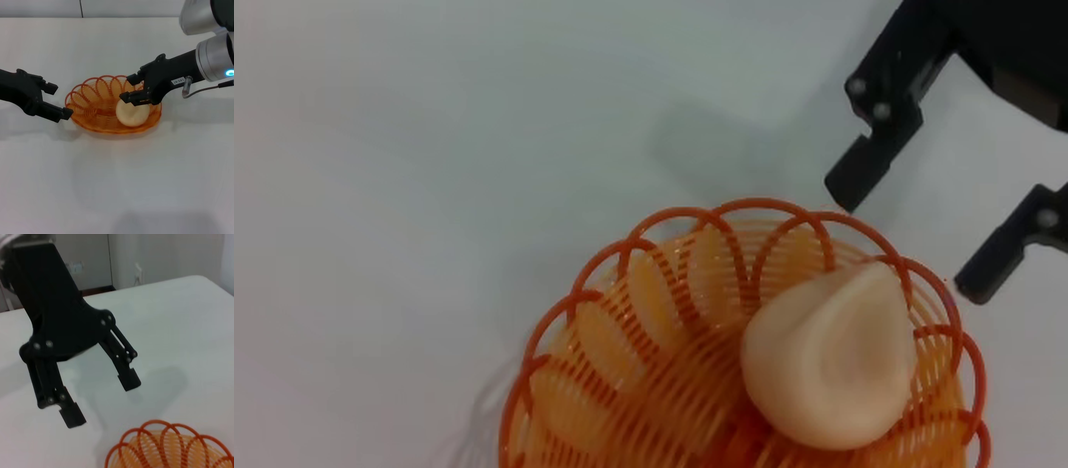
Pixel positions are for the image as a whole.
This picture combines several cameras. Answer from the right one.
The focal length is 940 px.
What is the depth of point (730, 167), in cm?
42.4
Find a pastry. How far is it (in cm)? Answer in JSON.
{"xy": [830, 353], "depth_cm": 28.4}
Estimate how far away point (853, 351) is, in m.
0.287
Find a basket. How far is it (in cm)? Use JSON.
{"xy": [638, 431], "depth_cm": 30.0}
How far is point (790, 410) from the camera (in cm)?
28.2
